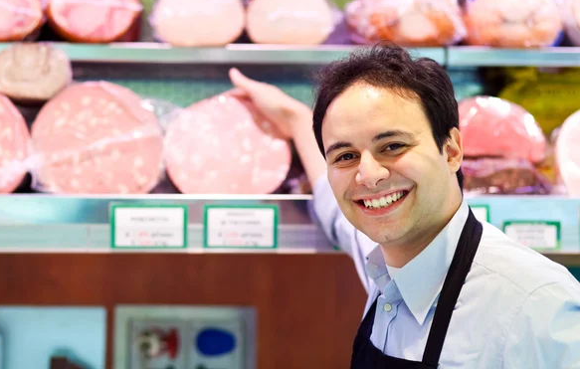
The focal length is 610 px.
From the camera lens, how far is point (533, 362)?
0.88 meters

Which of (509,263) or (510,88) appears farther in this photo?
(510,88)

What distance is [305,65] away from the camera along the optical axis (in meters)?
1.66

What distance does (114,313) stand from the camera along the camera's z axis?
159cm

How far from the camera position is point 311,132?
5.02 feet

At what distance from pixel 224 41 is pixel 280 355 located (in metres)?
0.81

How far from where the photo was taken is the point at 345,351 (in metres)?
1.61

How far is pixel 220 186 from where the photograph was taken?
1487 millimetres

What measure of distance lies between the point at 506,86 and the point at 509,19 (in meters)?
0.25

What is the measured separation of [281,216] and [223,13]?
0.51m

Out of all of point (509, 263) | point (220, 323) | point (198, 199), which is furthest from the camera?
point (220, 323)

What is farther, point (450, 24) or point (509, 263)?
point (450, 24)

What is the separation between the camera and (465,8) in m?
1.64

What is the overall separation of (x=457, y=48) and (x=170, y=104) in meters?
0.75

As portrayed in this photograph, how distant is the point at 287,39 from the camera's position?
1.53 m

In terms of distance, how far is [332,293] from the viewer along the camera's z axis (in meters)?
1.61

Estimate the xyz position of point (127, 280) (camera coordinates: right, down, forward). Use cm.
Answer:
(-42, 25, 158)

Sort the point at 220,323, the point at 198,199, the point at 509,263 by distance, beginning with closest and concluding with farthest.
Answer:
1. the point at 509,263
2. the point at 198,199
3. the point at 220,323

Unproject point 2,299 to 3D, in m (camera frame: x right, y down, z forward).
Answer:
(-0.72, 0.29, 1.55)

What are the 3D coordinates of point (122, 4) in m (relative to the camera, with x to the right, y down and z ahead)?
(-0.41, -0.44, 1.52)

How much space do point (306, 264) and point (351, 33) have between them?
2.01 feet

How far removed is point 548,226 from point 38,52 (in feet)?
4.23

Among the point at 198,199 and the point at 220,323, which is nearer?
the point at 198,199
